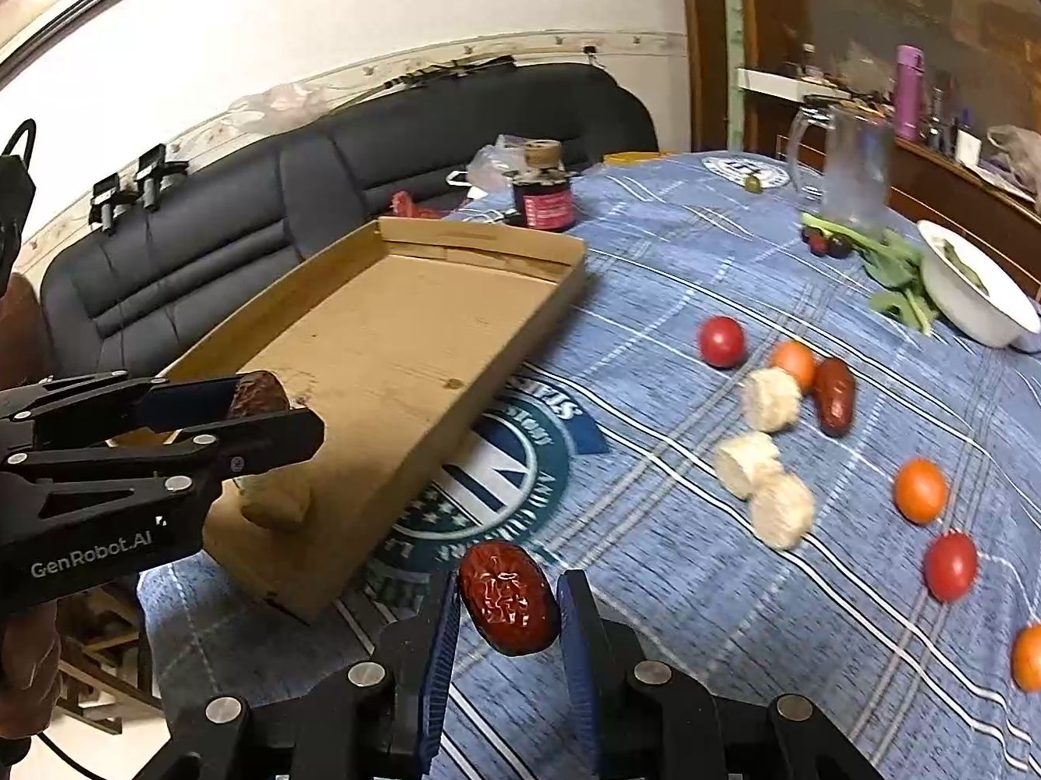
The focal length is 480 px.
- If the arms must not cross, with one working from the image's left and the other from its right, which object goes to the right arm, the white chunk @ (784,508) or the shiny red date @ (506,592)?
- The white chunk
- If the robot finishes with the white chunk and moves on to the shiny red date, is its sideways motion in the image to the right or left?
- Left
